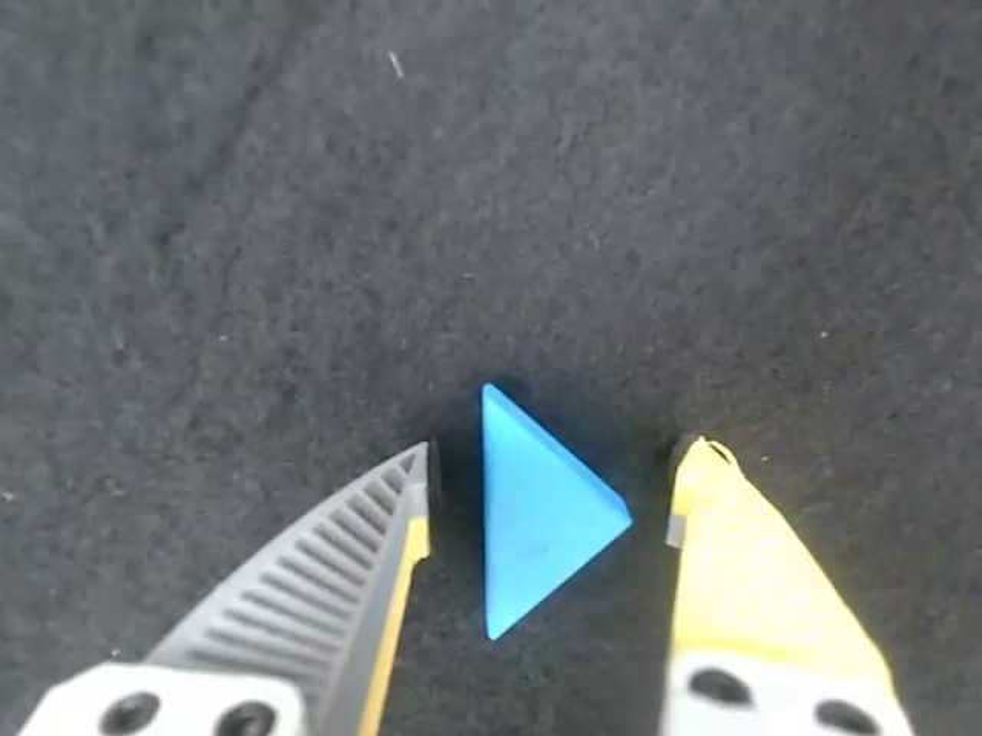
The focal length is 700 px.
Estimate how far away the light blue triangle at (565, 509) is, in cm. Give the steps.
Real span ≈ 2.3 cm
Edge pixels: (484, 511), (626, 508)
Apparent span = √((626 − 484)² + (511 − 508)²) = 142 px
Distance = focal length × real span ÷ apparent span = 700 × 2.3 ÷ 142 = 11.3 cm
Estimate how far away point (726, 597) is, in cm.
8.7
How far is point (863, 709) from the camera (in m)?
0.069
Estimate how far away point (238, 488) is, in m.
0.113
